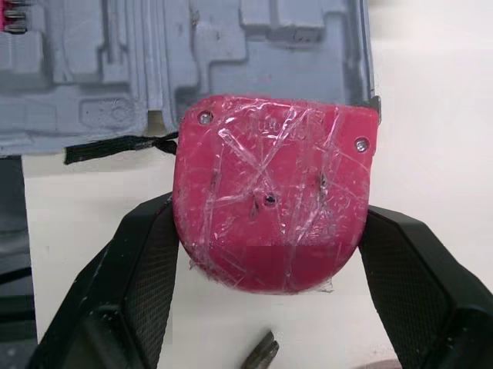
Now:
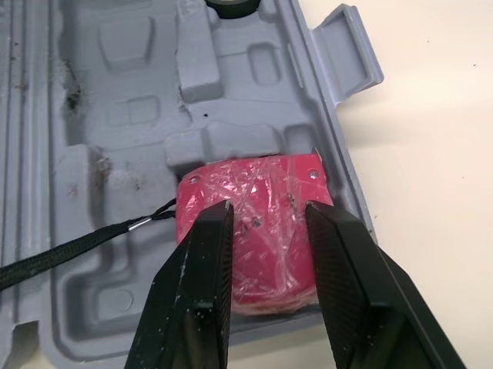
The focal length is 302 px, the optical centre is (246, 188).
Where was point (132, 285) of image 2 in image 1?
hidden
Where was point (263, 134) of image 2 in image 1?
[315, 13]
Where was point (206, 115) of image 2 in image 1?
out of view
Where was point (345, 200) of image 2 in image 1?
[361, 69]
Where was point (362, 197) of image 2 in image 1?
[372, 69]
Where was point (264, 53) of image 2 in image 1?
out of view
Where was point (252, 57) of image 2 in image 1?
out of view
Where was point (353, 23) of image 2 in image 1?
out of view
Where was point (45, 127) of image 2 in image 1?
out of view
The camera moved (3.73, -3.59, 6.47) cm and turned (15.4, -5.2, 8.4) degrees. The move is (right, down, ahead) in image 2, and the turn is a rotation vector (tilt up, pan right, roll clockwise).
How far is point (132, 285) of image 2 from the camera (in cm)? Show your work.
Match in image 1: hidden, so can't triangulate
Depth ≈ 12.0 cm
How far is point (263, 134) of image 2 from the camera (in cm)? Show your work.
Match in image 1: (315, 13)
Lens distortion: small
Without the rotation = (315, 13) rotated by (-15.4, 5.2, -8.4) degrees = (317, 97)
Parallax in x = 317 − 263 = 54 px
Pixels from centre = 317 − 246 = 71 px
Depth = (focal length × move right − pixels from centre × move ahead) ÷ parallax = (302 × 3.73 − 71 × 6.47) ÷ 54 = (1126.46 − 459.37) ÷ 54 = 667.09 ÷ 54 = 12.4 cm
